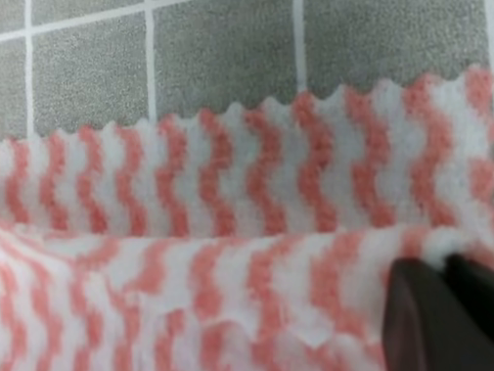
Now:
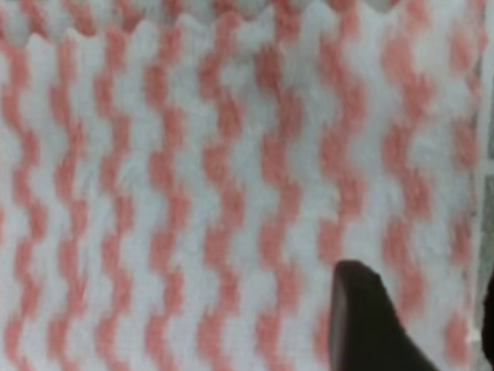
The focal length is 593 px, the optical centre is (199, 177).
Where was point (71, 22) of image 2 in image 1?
[123, 146]
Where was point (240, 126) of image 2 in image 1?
[277, 225]
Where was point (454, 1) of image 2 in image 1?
[462, 96]
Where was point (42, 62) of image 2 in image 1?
[98, 182]
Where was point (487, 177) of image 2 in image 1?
out of view
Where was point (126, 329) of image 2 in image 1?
out of view
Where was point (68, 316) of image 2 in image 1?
out of view
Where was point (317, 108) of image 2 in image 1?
[348, 202]
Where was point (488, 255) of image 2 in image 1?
out of view
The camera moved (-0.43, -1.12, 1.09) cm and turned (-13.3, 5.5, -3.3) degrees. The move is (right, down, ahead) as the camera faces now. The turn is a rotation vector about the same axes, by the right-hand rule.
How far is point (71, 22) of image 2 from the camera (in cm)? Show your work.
In image 1: (123, 146)
Lens distortion: small
Corrected for the turn = (123, 146) rotated by (13.3, -5.5, 3.3) degrees = (66, -5)
Disparity in y = -5 - 22 = -27 px
Pixels from centre = -5 - 177 = -182 px
Depth = (focal length · move down - pixels from centre · move ahead) / disparity = (593 · (-1.12) - (-182) · 1.09) / (-27) = (-664.16 - (-198.38)) / (-27) = -465.78 / (-27) = 17.3 cm
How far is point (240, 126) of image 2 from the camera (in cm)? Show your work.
In image 1: (277, 225)
Lens distortion: small
Corrected for the turn = (277, 225) rotated by (13.3, -5.5, 3.3) degrees = (221, 89)
Disparity in y = 89 - 126 = -37 px
Pixels from centre = 89 - 177 = -88 px
Depth = (focal length · move down - pixels from centre · move ahead) / disparity = (593 · (-1.12) - (-88) · 1.09) / (-37) = (-664.16 - (-95.92)) / (-37) = -568.24 / (-37) = 15.4 cm
